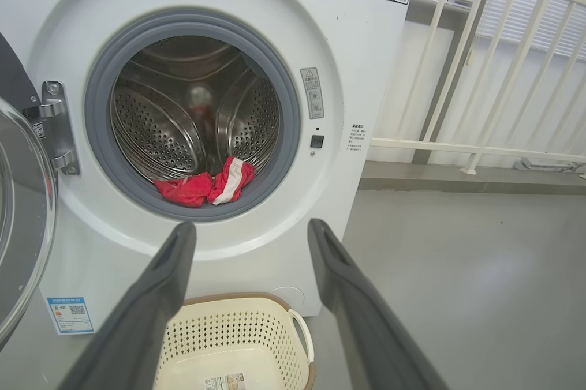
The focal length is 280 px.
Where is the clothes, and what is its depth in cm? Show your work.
Position in the image: (205, 186)
Edge pixels: (162, 195), (212, 187)
Apparent size = sqrt((212 - 162)**2 + (195 - 187)**2) = 51 px
True size ~ 9.2 cm
Depth = focal length * true size / apparent size = 280 * 9.2 / 51 = 50.5 cm
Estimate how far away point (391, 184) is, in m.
1.506
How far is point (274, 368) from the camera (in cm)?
58.9
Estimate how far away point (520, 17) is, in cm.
134.8
